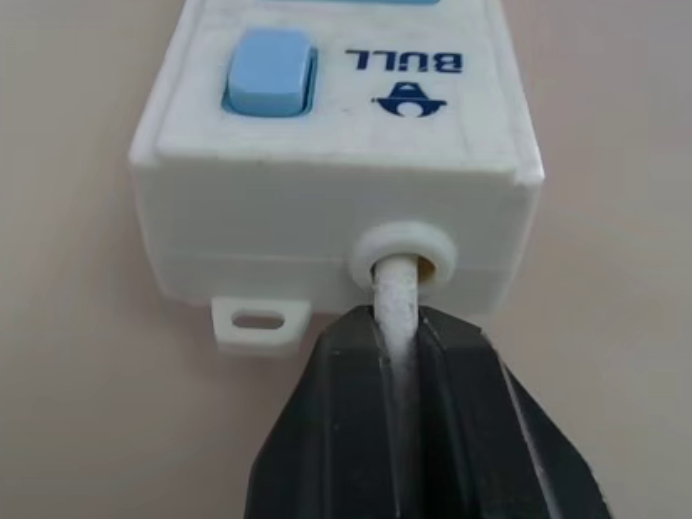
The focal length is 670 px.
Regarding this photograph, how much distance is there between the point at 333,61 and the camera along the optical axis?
11.0 centimetres

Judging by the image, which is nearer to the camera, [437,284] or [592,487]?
[592,487]

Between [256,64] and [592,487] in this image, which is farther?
[256,64]

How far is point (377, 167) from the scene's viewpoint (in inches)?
3.69

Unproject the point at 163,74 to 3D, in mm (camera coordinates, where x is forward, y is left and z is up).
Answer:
(108, 30, 30)

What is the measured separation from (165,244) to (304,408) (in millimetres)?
44

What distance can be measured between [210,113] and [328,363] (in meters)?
0.04

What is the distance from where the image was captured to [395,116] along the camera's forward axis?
10.0cm

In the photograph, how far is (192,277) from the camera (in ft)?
0.36

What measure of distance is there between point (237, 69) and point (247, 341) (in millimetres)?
44

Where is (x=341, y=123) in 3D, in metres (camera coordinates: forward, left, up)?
(0.098, 0.001, 0.020)

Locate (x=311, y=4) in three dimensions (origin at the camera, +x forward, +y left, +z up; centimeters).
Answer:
(12.2, 0.6, 4.7)

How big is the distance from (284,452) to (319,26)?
0.08 meters

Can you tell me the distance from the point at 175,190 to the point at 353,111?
0.03 metres

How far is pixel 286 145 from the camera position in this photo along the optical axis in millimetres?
95

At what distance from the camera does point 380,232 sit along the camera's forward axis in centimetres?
9.9

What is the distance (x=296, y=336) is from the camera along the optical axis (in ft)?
0.36

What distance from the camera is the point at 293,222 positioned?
0.10 m

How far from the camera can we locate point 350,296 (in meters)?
0.11

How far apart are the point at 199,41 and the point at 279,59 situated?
0.062 ft
